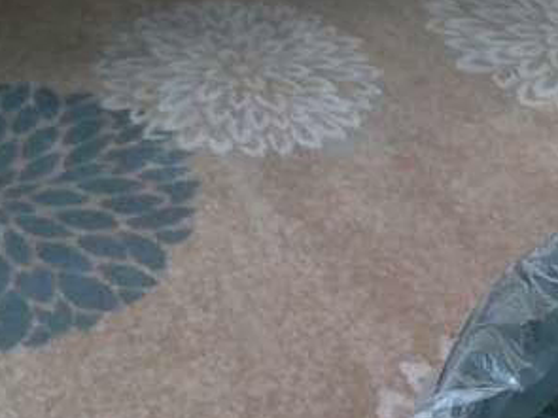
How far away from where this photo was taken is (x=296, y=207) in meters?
0.76

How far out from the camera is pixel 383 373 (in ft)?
2.01

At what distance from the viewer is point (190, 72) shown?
927 millimetres

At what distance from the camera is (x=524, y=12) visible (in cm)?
110.6

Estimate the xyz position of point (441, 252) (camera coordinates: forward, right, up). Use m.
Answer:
(0.724, 0.160, -0.043)

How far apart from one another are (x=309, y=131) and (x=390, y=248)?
195mm

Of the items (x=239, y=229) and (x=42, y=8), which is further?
(x=42, y=8)

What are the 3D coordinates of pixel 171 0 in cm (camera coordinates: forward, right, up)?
(105.2, -13.7, 27.0)

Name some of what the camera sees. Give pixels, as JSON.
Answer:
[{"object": "liner", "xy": [538, 331]}]

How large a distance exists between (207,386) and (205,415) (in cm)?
2.7

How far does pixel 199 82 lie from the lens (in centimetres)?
91.5

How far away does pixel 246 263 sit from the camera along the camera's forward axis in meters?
0.70

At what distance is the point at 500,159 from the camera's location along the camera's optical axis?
83.9cm

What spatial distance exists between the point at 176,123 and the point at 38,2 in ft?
0.99

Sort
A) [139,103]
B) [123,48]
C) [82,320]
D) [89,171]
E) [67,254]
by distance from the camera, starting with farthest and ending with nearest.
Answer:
[123,48]
[139,103]
[89,171]
[67,254]
[82,320]

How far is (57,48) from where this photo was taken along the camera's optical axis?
3.113 ft

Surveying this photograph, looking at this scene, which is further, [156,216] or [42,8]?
[42,8]

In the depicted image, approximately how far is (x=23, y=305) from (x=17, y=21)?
0.46 m
